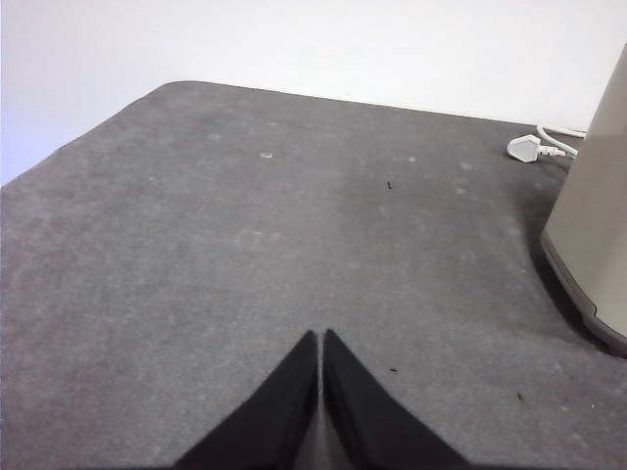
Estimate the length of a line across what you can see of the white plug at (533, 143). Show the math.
True span ~ 3.1 cm
Edge pixels: (532, 134), (537, 158)
Apparent span = sqrt((537 - 532)**2 + (158 - 134)**2) = 25 px
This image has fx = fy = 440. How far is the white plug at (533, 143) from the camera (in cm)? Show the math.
Distance from the camera = focal length * true span / apparent span = 440 * 3.1 / 25 = 54.6 cm
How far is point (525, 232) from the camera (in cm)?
42.3
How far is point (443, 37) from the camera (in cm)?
66.5
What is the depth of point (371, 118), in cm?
66.2
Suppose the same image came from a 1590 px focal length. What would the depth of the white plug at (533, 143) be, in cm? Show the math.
Distance from the camera = focal length * true span / apparent span = 1590 * 3.1 / 25 = 197.2 cm
